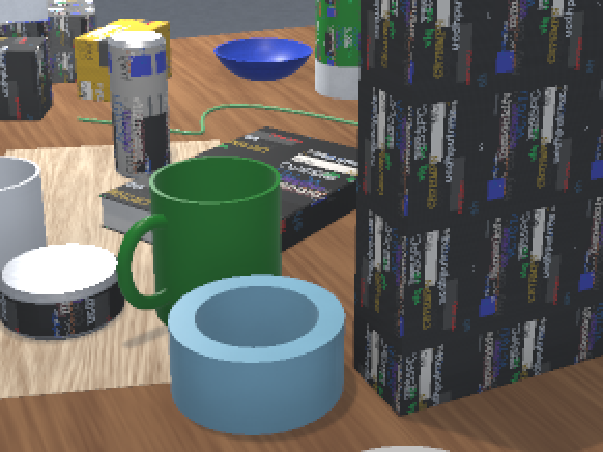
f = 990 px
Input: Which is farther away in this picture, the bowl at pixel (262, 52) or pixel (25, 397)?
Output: the bowl at pixel (262, 52)
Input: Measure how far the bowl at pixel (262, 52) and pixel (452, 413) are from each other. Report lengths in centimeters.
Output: 82.0 cm
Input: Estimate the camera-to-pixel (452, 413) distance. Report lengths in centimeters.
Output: 60.5 cm
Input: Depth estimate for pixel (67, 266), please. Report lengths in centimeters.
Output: 70.7 cm
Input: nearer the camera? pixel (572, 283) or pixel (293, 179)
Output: pixel (572, 283)
